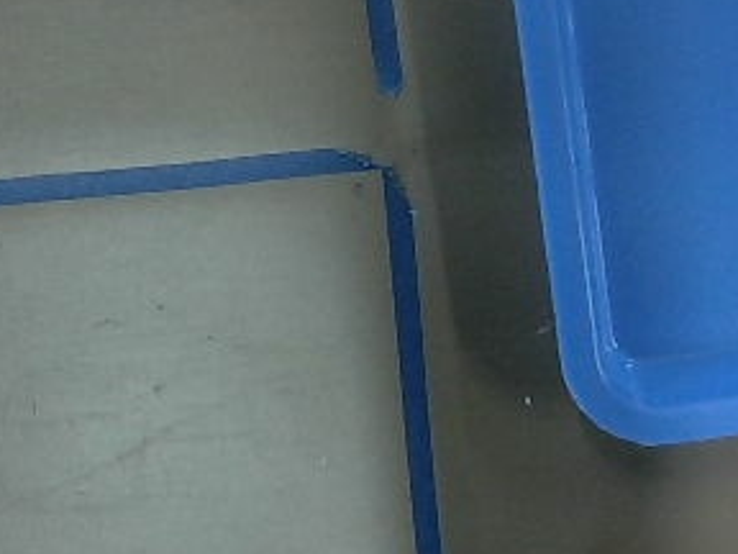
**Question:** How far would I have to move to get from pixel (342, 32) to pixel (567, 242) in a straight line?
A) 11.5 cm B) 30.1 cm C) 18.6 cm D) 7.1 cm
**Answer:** A

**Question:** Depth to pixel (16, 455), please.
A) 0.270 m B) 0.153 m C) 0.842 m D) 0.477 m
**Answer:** D

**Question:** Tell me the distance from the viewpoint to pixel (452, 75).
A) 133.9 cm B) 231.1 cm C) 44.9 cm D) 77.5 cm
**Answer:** C

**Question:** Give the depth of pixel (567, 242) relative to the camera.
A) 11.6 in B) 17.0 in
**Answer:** B

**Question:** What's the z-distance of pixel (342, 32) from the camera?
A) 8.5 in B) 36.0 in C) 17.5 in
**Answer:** C

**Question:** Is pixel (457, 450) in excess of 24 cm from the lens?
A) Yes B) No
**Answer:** A

